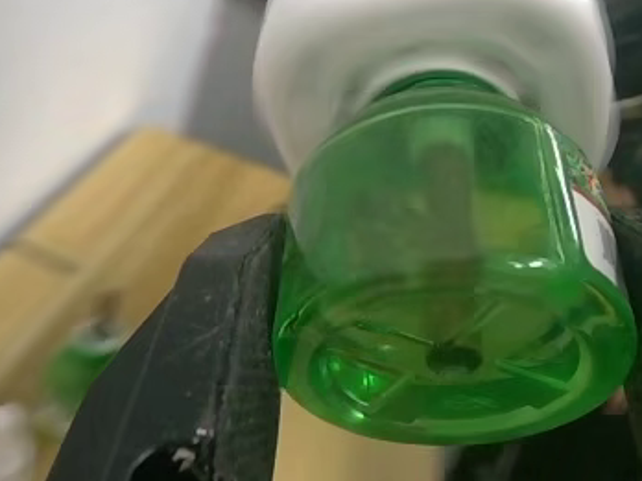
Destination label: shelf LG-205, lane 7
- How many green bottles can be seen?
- Two bottles
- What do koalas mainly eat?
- Eucalyptus leaves
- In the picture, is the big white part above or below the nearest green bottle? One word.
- Above
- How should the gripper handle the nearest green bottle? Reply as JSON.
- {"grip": "gentle but firm", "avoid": "squeezing hard or dropping it"}
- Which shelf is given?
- LG-205
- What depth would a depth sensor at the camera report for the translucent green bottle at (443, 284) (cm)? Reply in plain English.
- The translucent green bottle at (443, 284) appears at a camera distance of 7.3 centimeters.
